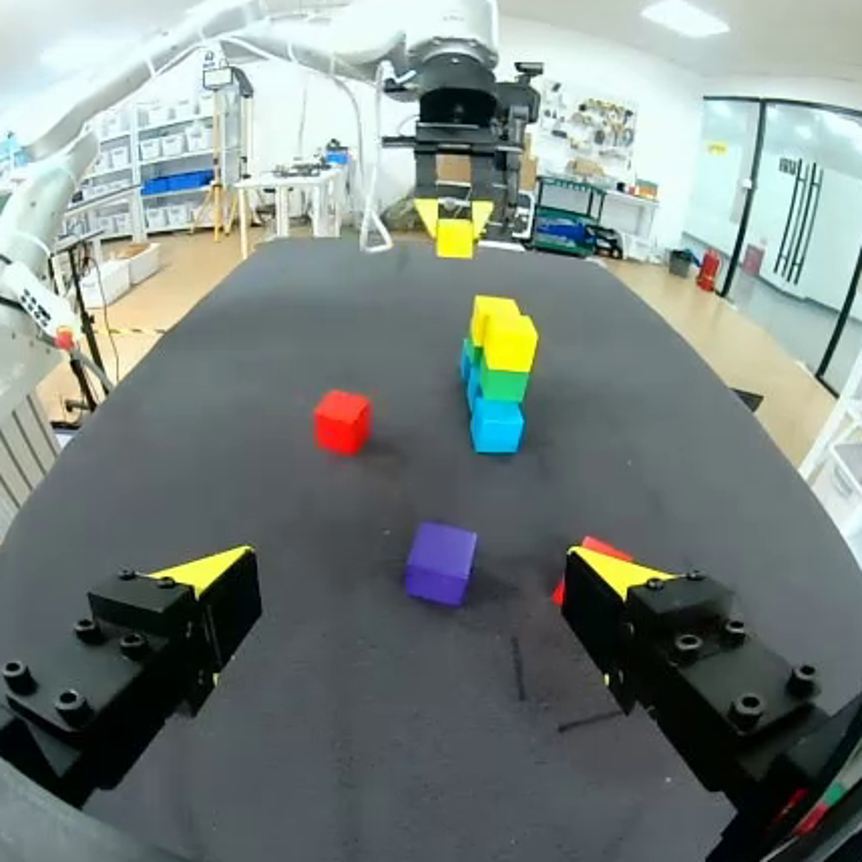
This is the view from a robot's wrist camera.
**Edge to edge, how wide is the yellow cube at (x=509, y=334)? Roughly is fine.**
The true width of the yellow cube at (x=509, y=334) is 4 centimeters.

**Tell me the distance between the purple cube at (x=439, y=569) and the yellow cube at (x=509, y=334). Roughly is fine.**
Taking depth into account, the purple cube at (x=439, y=569) and the yellow cube at (x=509, y=334) are 16 centimeters apart.

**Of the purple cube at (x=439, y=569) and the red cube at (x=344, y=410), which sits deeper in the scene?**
Comparing the red cube at (x=344, y=410) and the purple cube at (x=439, y=569), the more distant object is the red cube.

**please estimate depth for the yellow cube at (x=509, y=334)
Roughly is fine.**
From where the picture was taken, the yellow cube at (x=509, y=334) is about 27 centimeters away.

